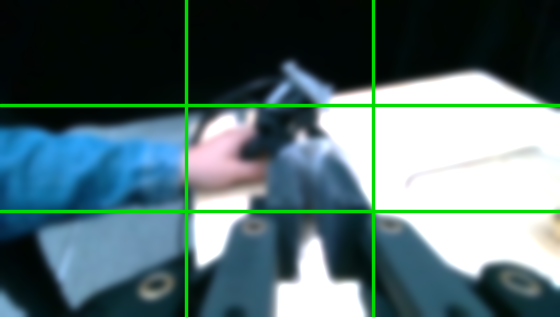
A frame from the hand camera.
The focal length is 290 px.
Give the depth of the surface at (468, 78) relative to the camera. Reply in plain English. In this image, the depth of the surface at (468, 78) is roughly 575 millimetres.
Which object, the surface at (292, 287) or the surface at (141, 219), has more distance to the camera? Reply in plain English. Comparing how far the surface at (292, 287) and the surface at (141, 219) are from the camera, the farther is the surface at (141, 219).
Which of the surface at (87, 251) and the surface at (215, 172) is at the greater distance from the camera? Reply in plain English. Between the surface at (87, 251) and the surface at (215, 172), the greater distance from the camera belongs to the surface at (87, 251).
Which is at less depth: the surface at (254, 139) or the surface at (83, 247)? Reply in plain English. Comparing the surface at (254, 139) and the surface at (83, 247), the smaller distance from the camera belongs to the surface at (254, 139).
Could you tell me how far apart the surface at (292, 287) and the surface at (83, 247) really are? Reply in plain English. A straight line from the surface at (292, 287) to the surface at (83, 247) would be 1098 millimetres long.
